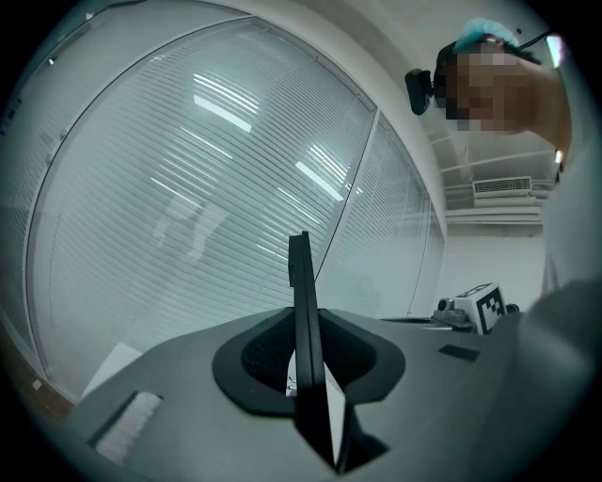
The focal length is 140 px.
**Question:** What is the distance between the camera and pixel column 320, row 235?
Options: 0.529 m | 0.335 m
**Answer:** 0.529 m

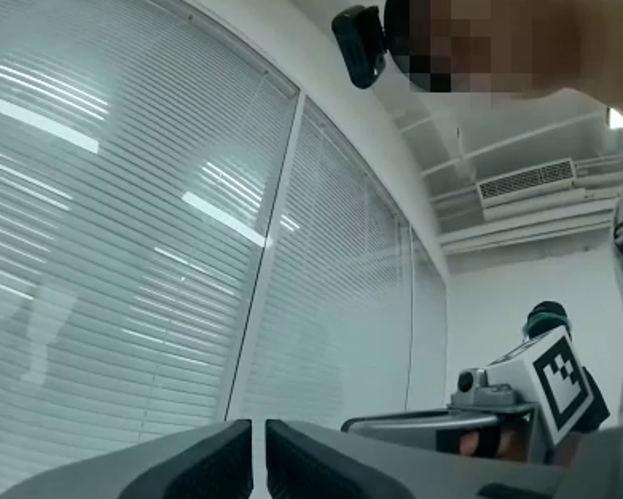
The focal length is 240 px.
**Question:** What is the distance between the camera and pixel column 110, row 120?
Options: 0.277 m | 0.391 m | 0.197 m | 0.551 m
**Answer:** 0.391 m

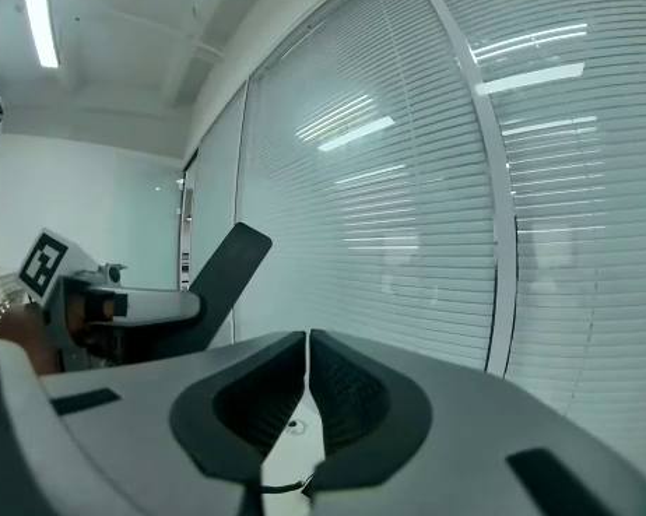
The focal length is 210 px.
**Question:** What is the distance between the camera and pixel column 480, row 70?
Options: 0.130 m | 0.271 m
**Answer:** 0.271 m

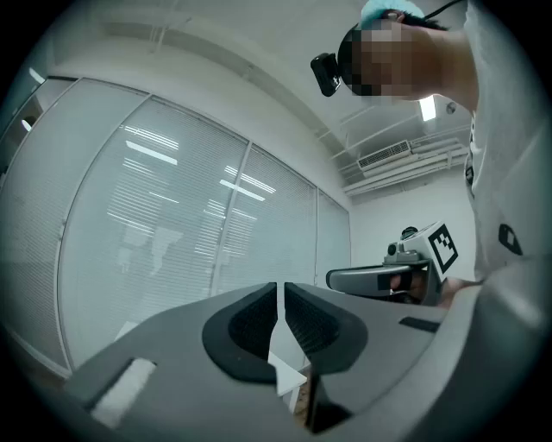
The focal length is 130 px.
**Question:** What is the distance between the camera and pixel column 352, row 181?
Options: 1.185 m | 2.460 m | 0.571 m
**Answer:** 2.460 m

